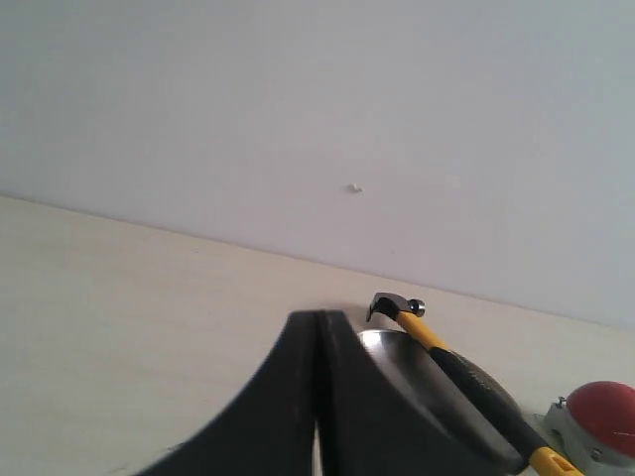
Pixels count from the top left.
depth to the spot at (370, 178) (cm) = 67.3
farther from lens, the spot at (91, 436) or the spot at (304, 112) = spot at (304, 112)
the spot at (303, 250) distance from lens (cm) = 71.0
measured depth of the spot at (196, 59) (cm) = 59.4
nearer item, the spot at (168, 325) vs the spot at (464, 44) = spot at (168, 325)
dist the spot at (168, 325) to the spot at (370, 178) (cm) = 33.1
